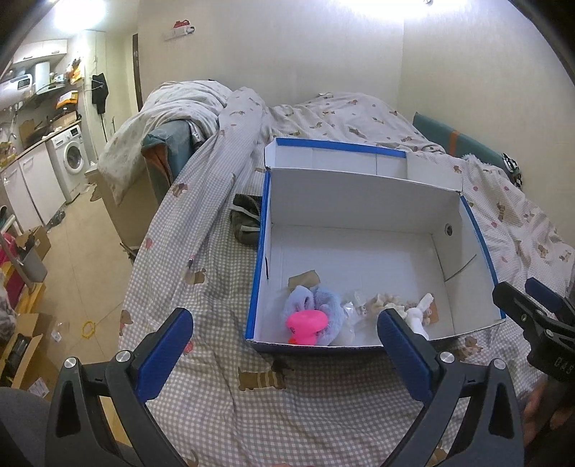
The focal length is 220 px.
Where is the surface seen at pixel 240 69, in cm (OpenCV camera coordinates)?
(-32.0, -127.2, 121.0)

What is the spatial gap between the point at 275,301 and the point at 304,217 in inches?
6.02

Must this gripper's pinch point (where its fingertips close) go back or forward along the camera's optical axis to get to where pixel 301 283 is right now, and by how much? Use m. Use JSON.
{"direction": "forward", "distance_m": 0.179}

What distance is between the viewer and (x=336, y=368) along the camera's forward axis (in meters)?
0.253

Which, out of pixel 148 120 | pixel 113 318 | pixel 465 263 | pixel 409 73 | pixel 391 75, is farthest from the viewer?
pixel 391 75

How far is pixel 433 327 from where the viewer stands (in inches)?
11.44

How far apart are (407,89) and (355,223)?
71.18 inches

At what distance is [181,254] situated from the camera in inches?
14.69

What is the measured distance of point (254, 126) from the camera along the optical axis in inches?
33.24

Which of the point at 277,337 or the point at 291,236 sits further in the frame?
the point at 291,236

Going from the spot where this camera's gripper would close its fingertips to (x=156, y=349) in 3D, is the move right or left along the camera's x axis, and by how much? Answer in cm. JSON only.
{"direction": "left", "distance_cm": 4.9}

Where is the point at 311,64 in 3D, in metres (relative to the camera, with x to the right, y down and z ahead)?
(0.201, -1.357, 1.252)

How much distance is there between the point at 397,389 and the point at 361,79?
1.957 m

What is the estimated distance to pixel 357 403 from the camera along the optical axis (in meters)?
0.212

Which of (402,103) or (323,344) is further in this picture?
(402,103)

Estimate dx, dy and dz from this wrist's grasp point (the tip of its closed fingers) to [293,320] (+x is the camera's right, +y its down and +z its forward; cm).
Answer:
(1.0, 5.2, 11.0)

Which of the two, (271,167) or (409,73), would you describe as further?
(409,73)

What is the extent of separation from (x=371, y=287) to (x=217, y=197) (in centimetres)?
37.5

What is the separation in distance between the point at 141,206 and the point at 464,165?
4.510 ft

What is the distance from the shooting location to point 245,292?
0.347m

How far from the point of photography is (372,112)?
1.135 metres

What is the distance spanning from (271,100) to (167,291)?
1591mm

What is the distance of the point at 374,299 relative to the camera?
31.0cm

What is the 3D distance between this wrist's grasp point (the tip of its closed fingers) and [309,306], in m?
0.155

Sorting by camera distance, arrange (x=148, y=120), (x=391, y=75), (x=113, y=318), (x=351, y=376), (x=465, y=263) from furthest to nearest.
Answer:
(x=391, y=75)
(x=113, y=318)
(x=148, y=120)
(x=465, y=263)
(x=351, y=376)

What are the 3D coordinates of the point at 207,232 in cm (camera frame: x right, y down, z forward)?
(-15.5, -2.4, 42.3)

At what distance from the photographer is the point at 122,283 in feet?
3.117
